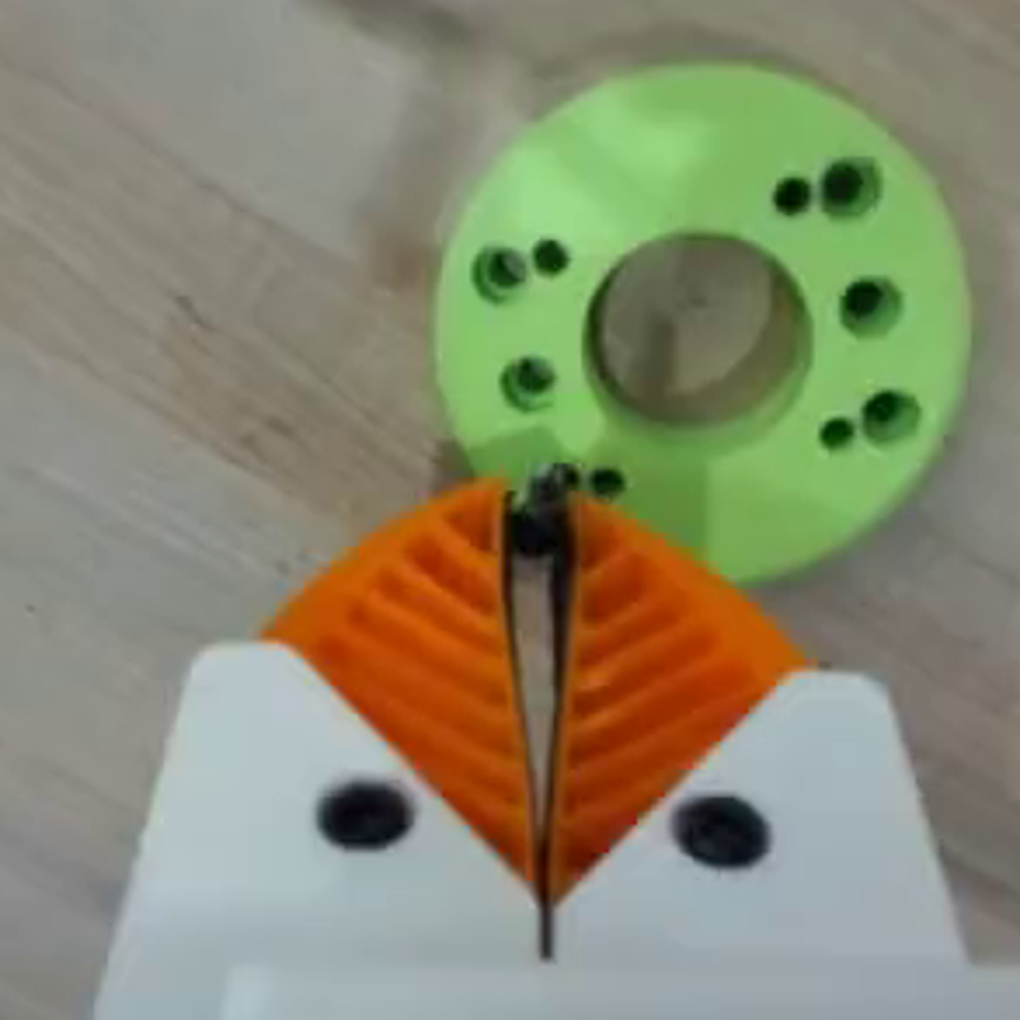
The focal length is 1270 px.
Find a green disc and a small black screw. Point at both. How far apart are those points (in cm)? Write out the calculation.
Green disc: pixel (694, 151), depth ≈ 20.3 cm
Small black screw: pixel (718, 819), depth ≈ 13.7 cm
Offset in the image plane ≈ 9.0 cm
Depth offset = 20.3 − 13.7 = 6.6 cm
Distance = √(offset in the image plane² + depth offset²) = √(9.0² + 6.6²) = 11.2 cm
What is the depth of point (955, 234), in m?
0.203
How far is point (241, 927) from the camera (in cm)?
12.3
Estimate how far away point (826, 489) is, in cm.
21.8
